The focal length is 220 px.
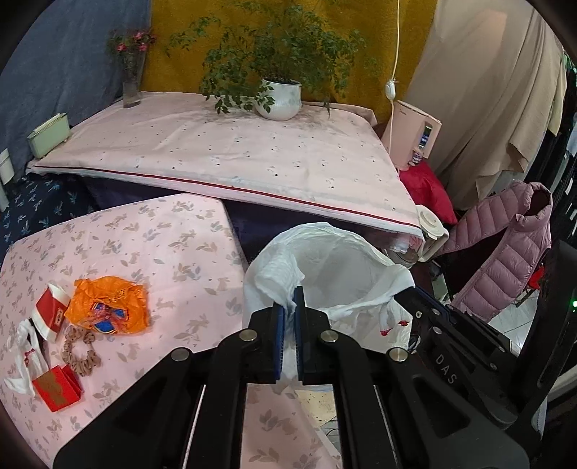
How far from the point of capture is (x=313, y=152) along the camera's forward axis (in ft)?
1.844

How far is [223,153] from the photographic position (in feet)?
1.591

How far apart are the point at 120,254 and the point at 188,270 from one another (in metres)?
0.138

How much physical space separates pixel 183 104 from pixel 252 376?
0.991 m

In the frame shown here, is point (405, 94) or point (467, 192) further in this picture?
point (467, 192)

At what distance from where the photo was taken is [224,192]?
1.370ft

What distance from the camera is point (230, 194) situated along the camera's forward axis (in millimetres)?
419

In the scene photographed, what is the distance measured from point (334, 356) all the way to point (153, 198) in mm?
464

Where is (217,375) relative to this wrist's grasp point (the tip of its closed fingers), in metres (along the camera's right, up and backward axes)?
(-0.022, -0.008, 0.076)

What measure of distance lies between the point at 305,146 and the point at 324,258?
328 mm

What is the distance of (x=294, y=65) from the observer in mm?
484

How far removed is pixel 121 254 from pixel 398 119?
2.849 ft

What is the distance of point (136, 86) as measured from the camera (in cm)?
69.6

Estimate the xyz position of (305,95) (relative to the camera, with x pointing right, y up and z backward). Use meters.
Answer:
(0.071, 0.605, -0.828)

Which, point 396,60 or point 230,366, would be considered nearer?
point 230,366

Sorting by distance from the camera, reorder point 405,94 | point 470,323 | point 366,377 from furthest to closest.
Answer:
point 405,94 → point 470,323 → point 366,377

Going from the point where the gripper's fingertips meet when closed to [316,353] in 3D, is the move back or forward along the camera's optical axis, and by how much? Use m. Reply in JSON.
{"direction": "back", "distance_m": 0.058}

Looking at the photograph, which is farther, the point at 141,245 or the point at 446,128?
the point at 446,128

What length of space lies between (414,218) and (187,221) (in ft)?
1.531

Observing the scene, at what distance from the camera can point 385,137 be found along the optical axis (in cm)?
72.0

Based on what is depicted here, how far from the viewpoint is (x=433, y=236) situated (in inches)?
23.08

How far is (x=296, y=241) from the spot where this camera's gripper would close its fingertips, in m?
0.242

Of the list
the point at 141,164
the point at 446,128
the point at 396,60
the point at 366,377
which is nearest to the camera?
the point at 366,377

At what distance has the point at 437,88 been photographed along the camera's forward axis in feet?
2.036

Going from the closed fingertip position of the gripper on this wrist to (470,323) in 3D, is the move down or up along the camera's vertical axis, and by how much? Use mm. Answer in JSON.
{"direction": "down", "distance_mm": 37}

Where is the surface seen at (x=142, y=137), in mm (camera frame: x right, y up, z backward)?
(-437, 290, -511)

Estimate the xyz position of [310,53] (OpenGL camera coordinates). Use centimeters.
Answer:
(6.9, 57.8, -53.6)
